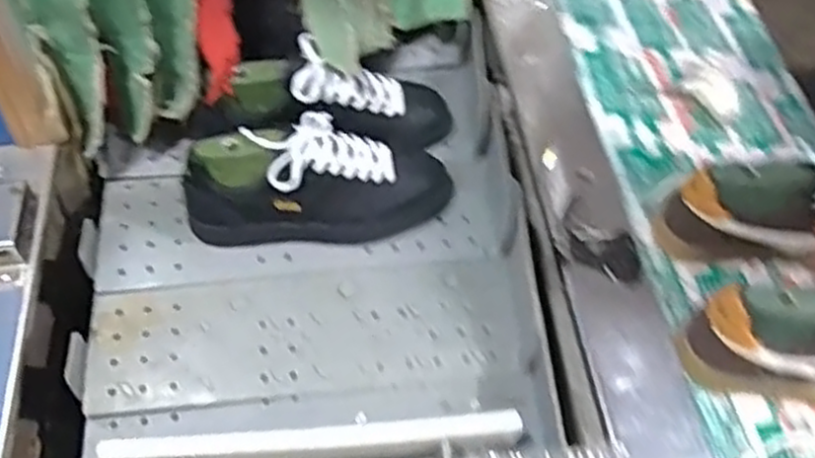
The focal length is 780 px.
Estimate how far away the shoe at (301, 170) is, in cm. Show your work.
Opposite edges: (183, 189), (452, 182)
Physical span across the view ≈ 25.0 cm
Span in the image = sqrt((452 - 183)^2 + (189 - 182)^2) = 269 px
Distance from the camera = focal length * physical span / span in the image = 780 * 25.0 / 269 = 72.5 cm
